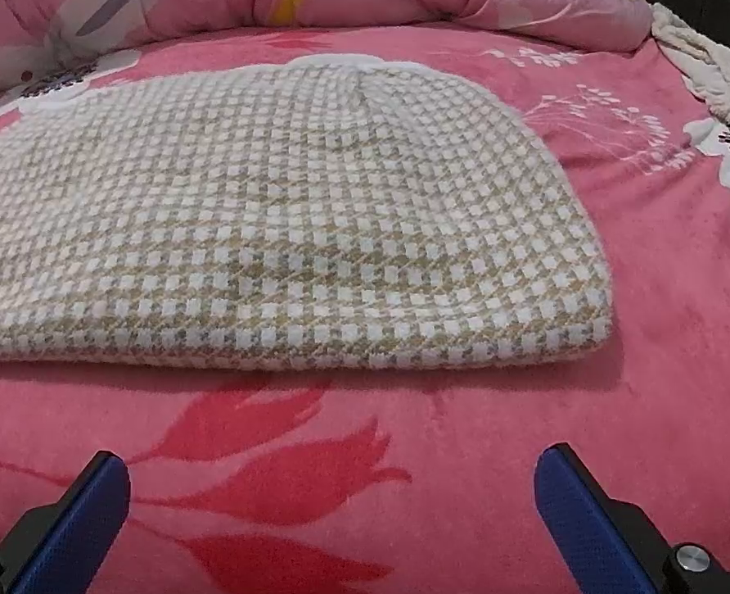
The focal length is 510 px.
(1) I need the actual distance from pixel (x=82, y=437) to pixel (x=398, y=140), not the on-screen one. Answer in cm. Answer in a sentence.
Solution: distance from pixel (x=82, y=437) to pixel (x=398, y=140) is roughly 24.3 cm
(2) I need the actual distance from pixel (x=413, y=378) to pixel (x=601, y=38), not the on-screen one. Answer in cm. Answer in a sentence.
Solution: distance from pixel (x=413, y=378) to pixel (x=601, y=38) is roughly 64.3 cm
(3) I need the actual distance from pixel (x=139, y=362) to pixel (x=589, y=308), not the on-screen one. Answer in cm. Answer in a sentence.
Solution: distance from pixel (x=139, y=362) to pixel (x=589, y=308) is roughly 20.7 cm
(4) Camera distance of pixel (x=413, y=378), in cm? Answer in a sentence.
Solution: The camera is separated from pixel (x=413, y=378) by 22.4 cm.
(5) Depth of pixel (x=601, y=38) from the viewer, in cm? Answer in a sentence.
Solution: Looking through the camera, pixel (x=601, y=38) is about 60.3 cm away.
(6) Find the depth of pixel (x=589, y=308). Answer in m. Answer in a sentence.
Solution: In this image, the depth of pixel (x=589, y=308) is roughly 0.211 m.
